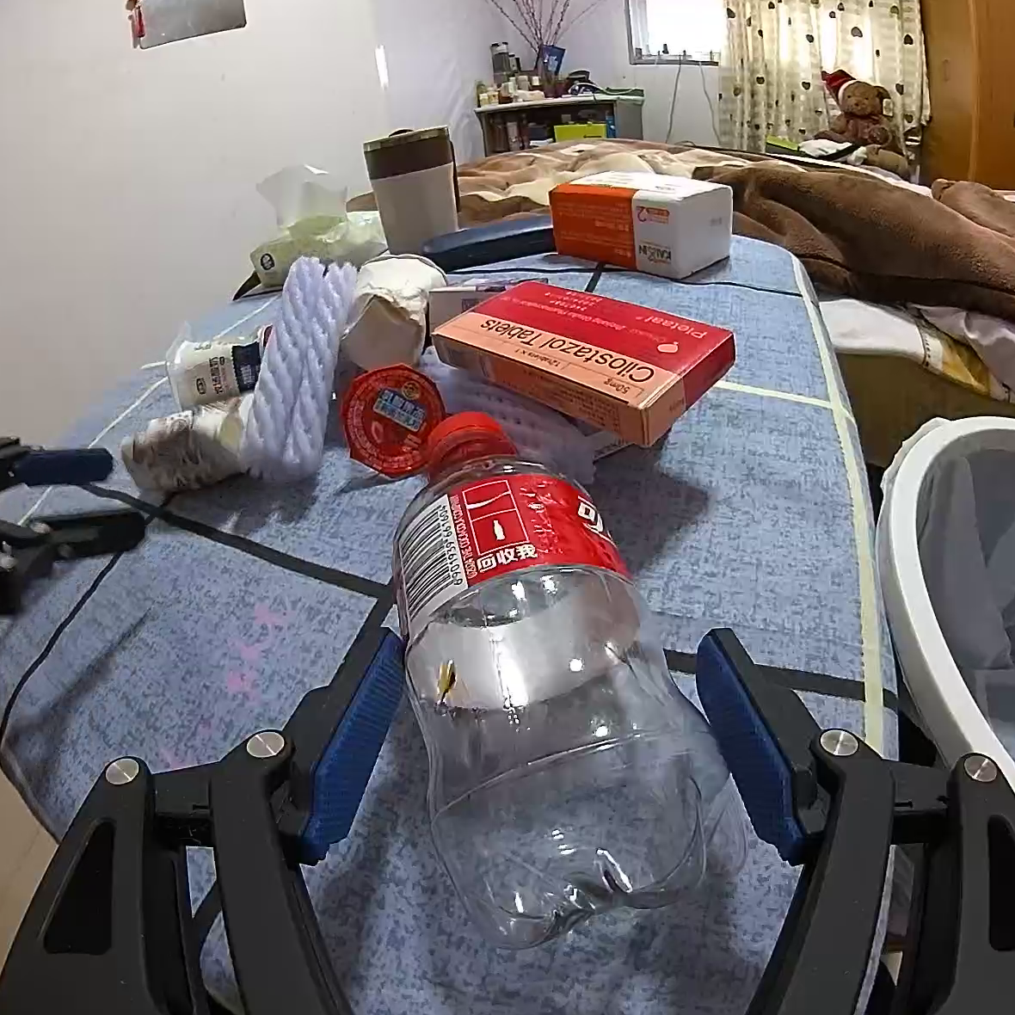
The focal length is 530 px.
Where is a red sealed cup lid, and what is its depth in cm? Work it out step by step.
Position in the image: (389, 427)
Endpoints: (367, 467), (412, 367)
Size in pixels = √((412 - 367)² + (467 - 367)²) = 110 px
True size ≈ 4.6 cm
Depth = focal length × true size / size in pixels = 530 × 4.6 / 110 = 22.2 cm
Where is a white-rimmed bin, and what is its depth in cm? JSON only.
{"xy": [928, 624], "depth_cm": 13.2}
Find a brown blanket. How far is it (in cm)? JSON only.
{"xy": [945, 263], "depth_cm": 46.7}
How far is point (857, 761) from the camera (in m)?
0.065
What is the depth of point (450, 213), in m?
0.460
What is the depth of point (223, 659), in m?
0.159
